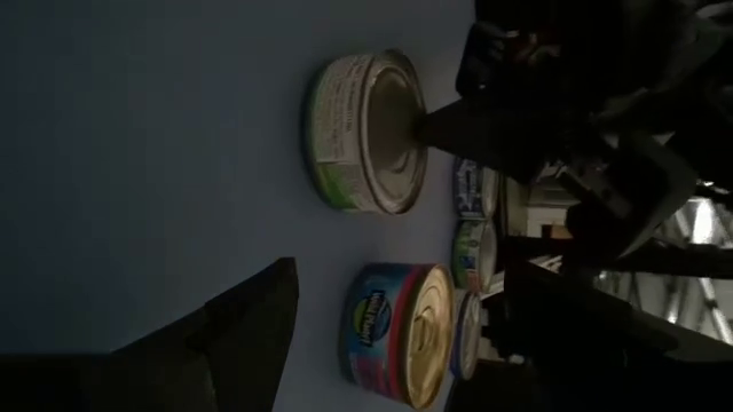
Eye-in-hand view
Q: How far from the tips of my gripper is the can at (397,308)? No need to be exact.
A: 0.09 m
